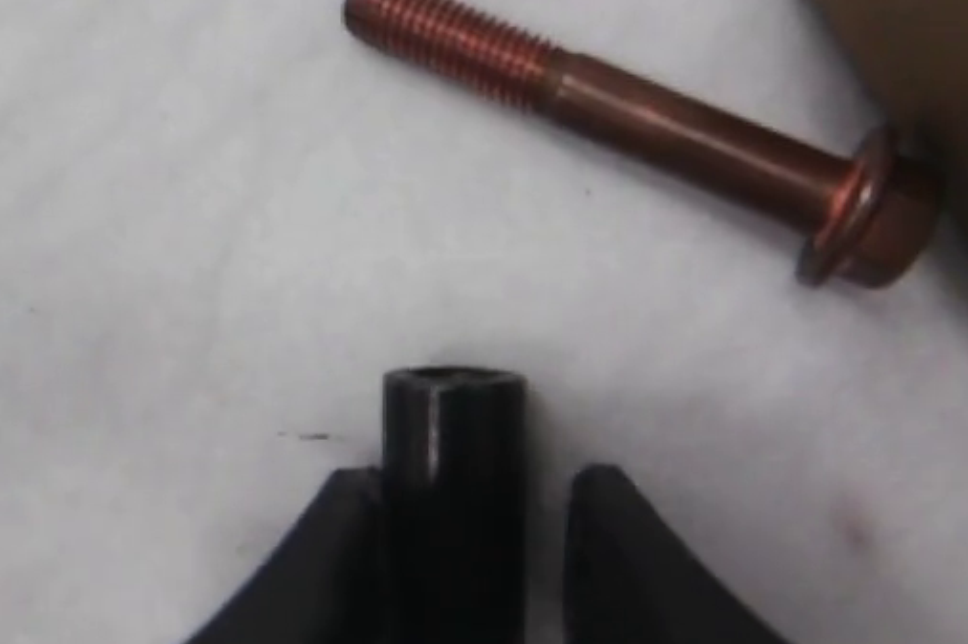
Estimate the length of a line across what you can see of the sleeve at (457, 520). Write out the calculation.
True span ≈ 1.6 cm
Edge pixels: (385, 520), (527, 520)
Apparent span = 527 − 385 = 142 px
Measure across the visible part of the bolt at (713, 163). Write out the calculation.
True span ≈ 6.6 cm
Edge pixels: (402, 63), (930, 233)
Apparent span = √((930 − 402)² + (233 − 63)²) = 555 px
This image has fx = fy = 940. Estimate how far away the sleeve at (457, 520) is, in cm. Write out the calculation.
Distance from the camera = focal length × true span ÷ apparent span = 940 × 1.6 ÷ 142 = 10.6 cm
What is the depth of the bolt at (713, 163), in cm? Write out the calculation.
Distance from the camera = focal length × true span ÷ apparent span = 940 × 6.6 ÷ 555 = 11.2 cm
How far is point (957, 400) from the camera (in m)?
0.120
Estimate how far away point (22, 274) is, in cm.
12.5
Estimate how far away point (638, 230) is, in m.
0.121
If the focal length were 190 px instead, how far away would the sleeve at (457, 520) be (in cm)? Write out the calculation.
Distance from the camera = focal length × true span ÷ apparent span = 190 × 1.6 ÷ 142 = 2.1 cm
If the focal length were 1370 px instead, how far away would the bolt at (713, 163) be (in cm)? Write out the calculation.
Distance from the camera = focal length × true span ÷ apparent span = 1370 × 6.6 ÷ 555 = 16.3 cm
